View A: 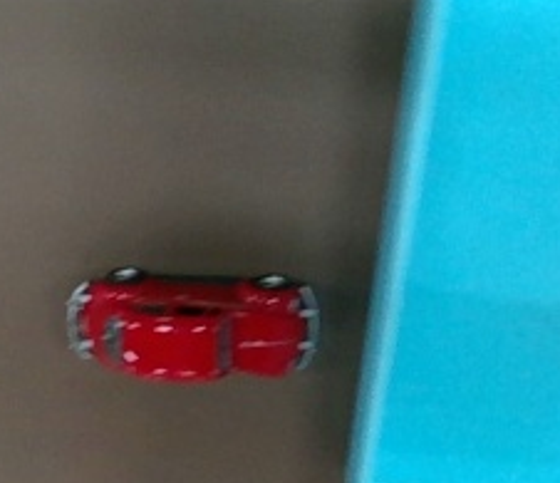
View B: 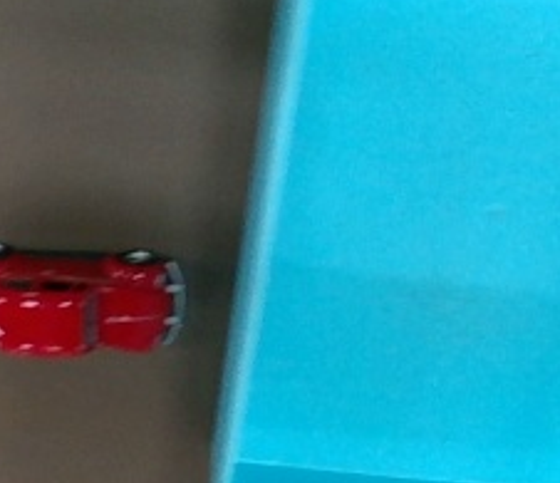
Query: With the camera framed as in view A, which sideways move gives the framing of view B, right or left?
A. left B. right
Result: B
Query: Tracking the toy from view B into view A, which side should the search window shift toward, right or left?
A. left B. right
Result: B
